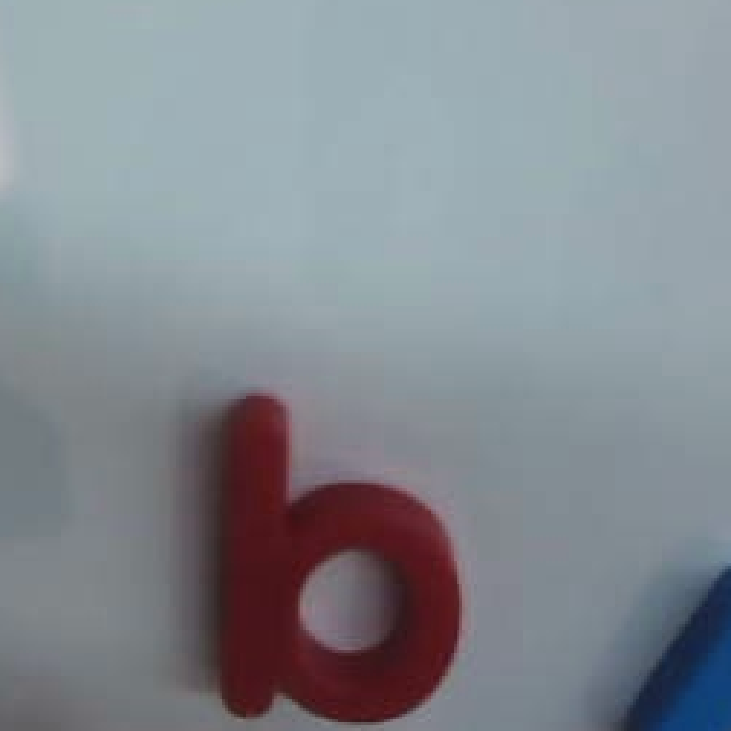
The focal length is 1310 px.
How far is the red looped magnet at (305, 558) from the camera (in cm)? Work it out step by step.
True span ~ 2.2 cm
Opposite edges: (222, 556), (453, 563)
Span in pixels = sqrt((453 - 222)**2 + (563 - 556)**2) = 231 px
Depth = focal length * true span / span in pixels = 1310 * 2.2 / 231 = 12.5 cm
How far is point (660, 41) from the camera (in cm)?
11.3
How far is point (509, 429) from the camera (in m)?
0.125
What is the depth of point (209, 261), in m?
0.121
